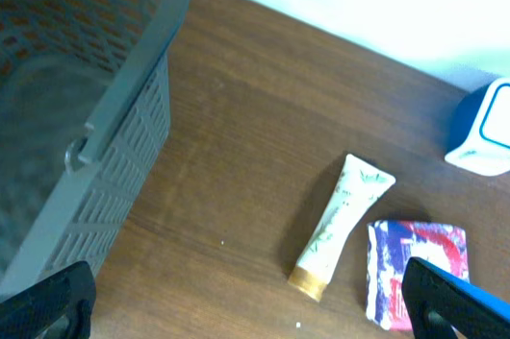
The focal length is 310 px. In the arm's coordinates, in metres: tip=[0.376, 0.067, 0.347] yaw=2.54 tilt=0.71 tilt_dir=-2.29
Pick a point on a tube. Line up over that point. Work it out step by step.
Tube: pixel (364, 181)
Going straight down, the gripper lands at: (224, 253)
Offset right in the image ~ 0.201 m
Offset up in the image ~ 0.101 m
Image right, in the arm's axes = (cos(yaw), sin(yaw)) = (cos(2.54), sin(2.54)) = (-0.824, 0.566)
Image up, in the arm's axes = (-sin(yaw), cos(yaw)) = (-0.566, -0.824)
Move = offset right * image right + offset up * image up = 0.201 * (-0.824, 0.566) + 0.101 * (-0.566, -0.824) = (-0.223, 0.031) m
Target = tip + move = (0.376, 0.067) + (-0.223, 0.031) = (0.153, 0.098) m
Length of the move = sqrt((-0.223)**2 + 0.031**2) = 0.225 m
Lined up before moving (within 0.02 m)? 0.225 >= 0.02, so no
